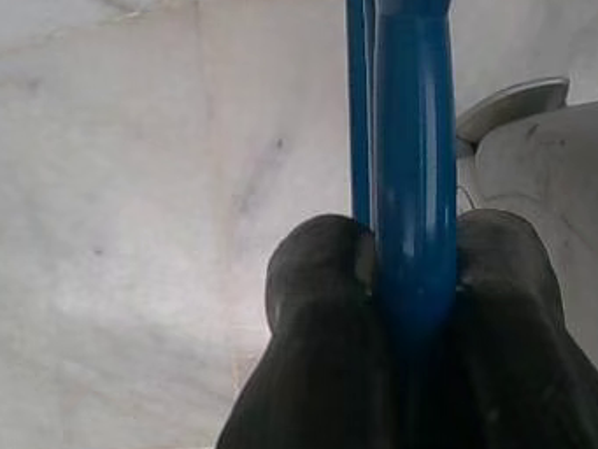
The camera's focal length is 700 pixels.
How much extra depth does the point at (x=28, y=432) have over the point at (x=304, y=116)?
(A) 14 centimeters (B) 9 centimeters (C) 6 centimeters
B
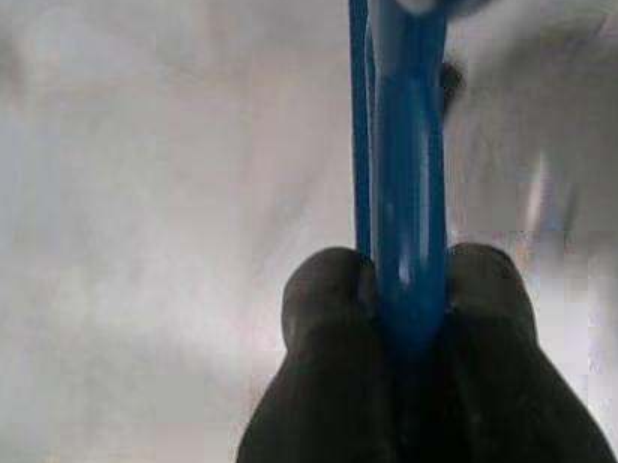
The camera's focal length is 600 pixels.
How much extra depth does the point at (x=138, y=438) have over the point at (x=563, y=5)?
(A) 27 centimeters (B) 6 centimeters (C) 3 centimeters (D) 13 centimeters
D
